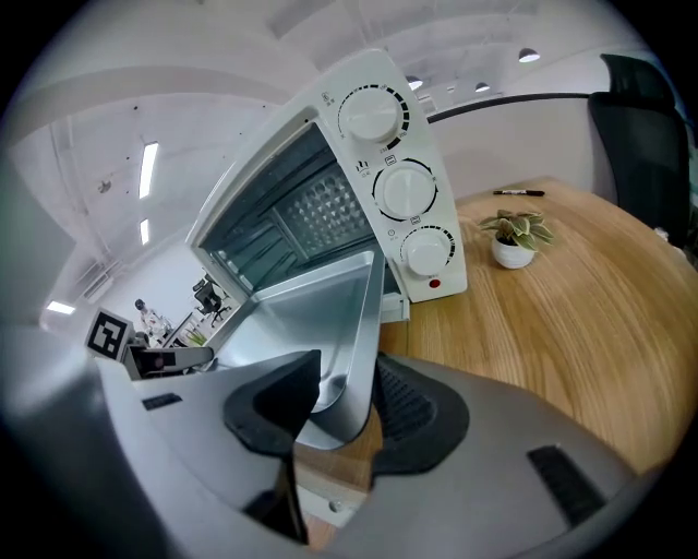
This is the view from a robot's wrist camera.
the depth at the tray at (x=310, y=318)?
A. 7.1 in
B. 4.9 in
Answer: A.
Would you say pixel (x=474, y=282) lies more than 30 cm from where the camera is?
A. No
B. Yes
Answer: A.
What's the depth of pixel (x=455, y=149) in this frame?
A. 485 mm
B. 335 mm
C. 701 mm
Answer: B.
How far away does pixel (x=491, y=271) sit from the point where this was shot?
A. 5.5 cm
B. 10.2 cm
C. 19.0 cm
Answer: C.
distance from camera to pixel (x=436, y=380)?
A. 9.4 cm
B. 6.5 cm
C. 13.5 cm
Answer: B.
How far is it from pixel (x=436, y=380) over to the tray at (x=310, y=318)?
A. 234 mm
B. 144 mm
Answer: B.
